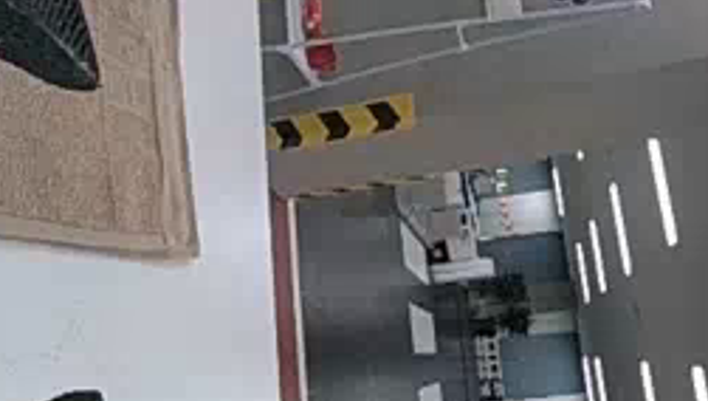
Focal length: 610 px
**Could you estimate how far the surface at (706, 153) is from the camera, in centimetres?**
~493.2 centimetres

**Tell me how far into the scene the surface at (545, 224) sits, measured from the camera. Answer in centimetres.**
~1111.1 centimetres

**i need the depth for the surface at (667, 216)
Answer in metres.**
~5.998 metres

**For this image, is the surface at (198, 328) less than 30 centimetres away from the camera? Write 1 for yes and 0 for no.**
0

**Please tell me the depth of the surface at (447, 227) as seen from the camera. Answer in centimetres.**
~859.0 centimetres

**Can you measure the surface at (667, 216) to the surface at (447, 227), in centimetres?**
~313.6 centimetres

